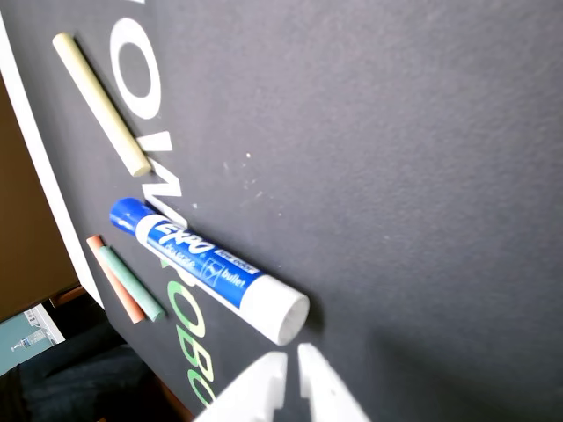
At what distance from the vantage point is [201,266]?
0.397 ft

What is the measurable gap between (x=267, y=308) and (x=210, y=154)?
0.06 meters

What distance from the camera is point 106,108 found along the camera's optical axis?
14.8 cm

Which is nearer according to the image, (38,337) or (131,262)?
(131,262)

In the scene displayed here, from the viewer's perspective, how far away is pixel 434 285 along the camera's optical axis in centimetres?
7.5

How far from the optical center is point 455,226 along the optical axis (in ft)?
0.22

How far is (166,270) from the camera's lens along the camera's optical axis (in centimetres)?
18.9

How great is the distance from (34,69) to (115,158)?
11.4cm

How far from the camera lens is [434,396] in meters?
0.09

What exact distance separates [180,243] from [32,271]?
0.46m

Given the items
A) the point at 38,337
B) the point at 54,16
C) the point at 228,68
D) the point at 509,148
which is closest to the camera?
the point at 509,148

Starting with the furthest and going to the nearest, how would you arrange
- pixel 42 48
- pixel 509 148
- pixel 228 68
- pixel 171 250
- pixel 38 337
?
1. pixel 38 337
2. pixel 42 48
3. pixel 171 250
4. pixel 228 68
5. pixel 509 148

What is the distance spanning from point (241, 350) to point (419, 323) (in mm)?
105

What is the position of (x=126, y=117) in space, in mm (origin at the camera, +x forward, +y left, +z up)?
(149, 75, 48)

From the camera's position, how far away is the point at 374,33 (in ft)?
0.21

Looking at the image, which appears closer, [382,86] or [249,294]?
[382,86]

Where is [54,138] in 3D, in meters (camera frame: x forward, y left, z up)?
(0.241, 0.178, 0.061)

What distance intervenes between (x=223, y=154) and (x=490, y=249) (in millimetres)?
85

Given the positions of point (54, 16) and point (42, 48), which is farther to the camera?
point (42, 48)

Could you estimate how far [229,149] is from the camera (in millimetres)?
107

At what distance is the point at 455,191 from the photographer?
6.5cm

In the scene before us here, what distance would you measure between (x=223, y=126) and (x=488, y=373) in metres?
0.10

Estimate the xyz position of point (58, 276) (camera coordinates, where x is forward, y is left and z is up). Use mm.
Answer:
(479, 347, -96)
